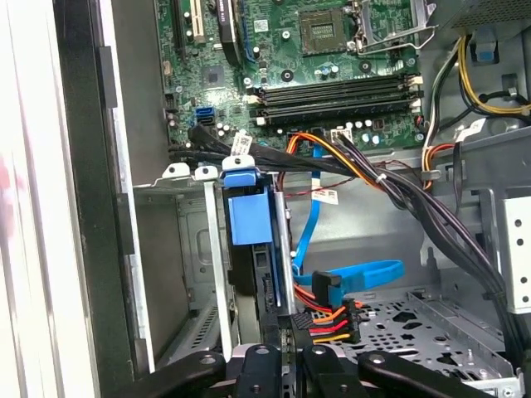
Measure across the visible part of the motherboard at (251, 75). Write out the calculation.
Physical size ≈ 24.4 cm
Endpoints: (162, 75), (418, 75)
Size in the image = 418 − 162 = 256 px
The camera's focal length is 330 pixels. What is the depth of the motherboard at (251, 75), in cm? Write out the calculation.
Distance from the camera = focal length × physical size / size in the image = 330 × 24.4 / 256 = 31.5 cm
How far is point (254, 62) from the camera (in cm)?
31.5
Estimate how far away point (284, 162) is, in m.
0.256
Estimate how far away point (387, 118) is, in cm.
31.5
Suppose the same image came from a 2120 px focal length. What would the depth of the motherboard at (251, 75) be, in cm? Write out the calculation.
Distance from the camera = focal length × physical size / size in the image = 2120 × 24.4 / 256 = 202.1 cm
